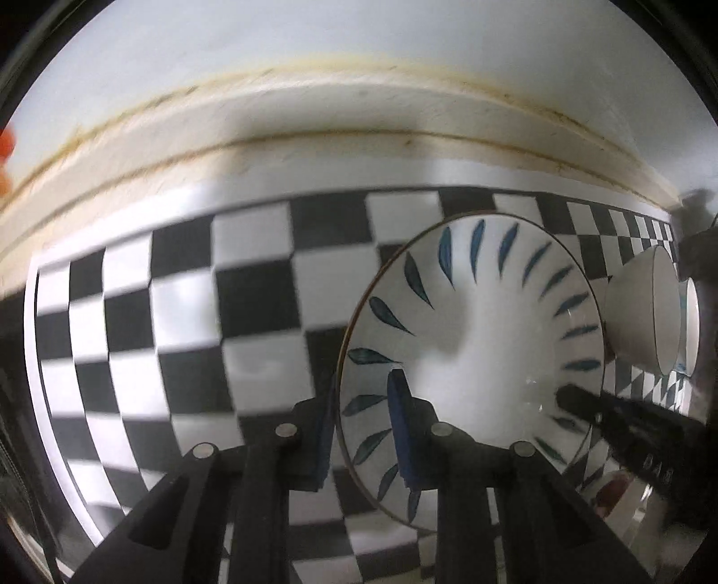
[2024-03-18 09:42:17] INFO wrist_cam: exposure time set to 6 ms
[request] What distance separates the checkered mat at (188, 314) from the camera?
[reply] Roughly 0.137 metres.
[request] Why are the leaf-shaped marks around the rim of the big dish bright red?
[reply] They aren't red; the leaf-shaped marks are dark blue.
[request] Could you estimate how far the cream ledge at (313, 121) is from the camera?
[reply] It's about 0.138 metres away.
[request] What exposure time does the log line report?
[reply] 6 ms
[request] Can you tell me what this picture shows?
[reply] A robot gripper's dark fingers reach over a checkered surface with a patterned dish on it, with cup-like items to the right and a pale ledge behind.
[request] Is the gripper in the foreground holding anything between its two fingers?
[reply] No, there is nothing gripped between its two open fingers.
